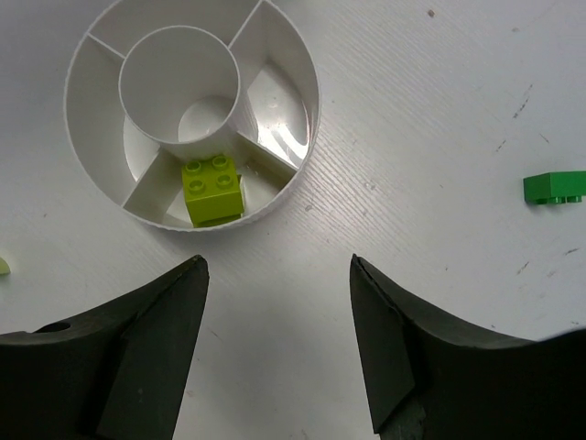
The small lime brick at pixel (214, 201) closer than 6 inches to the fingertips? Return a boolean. true
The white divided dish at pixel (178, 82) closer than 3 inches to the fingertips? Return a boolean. false
